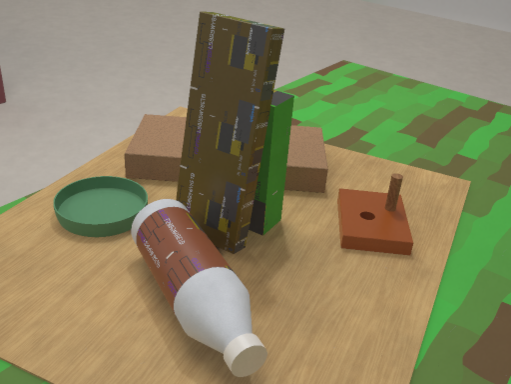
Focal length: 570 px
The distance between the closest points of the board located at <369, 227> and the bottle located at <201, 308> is 14.3 centimetres.
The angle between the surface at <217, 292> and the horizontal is 25 degrees.
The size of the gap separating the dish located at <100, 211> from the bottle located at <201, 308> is 4.0 centimetres.
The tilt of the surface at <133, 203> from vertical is 90 degrees.
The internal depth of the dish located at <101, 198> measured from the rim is 1.4 centimetres.
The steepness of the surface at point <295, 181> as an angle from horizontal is 90 degrees.
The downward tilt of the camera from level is 31 degrees.
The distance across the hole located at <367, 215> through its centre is 1.7 centimetres.
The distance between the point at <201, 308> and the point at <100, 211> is 23.2 centimetres.
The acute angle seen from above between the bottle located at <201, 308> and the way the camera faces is 30 degrees.
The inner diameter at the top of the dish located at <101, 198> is 9.6 centimetres.
